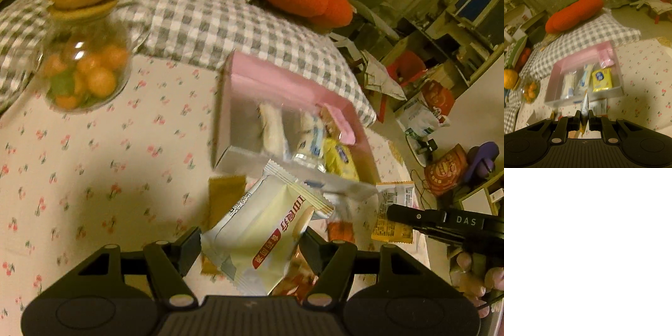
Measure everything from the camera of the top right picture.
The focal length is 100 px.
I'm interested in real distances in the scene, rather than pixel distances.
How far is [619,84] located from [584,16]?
0.36m

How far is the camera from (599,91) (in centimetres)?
21.7

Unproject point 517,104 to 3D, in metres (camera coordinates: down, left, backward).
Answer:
(0.120, 0.435, -0.463)

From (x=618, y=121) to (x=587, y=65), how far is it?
0.26 m

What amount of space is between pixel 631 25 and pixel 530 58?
112.4 cm

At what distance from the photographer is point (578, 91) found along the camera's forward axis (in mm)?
292

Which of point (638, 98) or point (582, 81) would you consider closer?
point (638, 98)

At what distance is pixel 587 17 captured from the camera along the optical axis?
0.39 m

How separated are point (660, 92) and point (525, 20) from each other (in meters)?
2.38

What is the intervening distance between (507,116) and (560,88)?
1.388 ft

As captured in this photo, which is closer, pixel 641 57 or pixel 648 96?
pixel 648 96

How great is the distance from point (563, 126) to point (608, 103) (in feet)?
0.60

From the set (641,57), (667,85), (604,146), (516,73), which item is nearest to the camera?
(604,146)

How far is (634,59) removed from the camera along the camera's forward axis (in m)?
0.27

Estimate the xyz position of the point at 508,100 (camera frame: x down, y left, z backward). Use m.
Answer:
(0.119, 0.618, -0.545)

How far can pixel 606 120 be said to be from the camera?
0.283 ft

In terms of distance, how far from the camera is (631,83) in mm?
236

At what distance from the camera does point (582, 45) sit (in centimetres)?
36.1

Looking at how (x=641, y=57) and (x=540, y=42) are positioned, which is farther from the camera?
(x=540, y=42)

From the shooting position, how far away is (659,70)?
0.21 metres

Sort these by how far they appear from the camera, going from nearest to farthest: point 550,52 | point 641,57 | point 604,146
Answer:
point 604,146, point 641,57, point 550,52

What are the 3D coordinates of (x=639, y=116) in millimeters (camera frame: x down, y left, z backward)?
(71, -116, -183)

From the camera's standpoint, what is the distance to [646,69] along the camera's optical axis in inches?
9.16
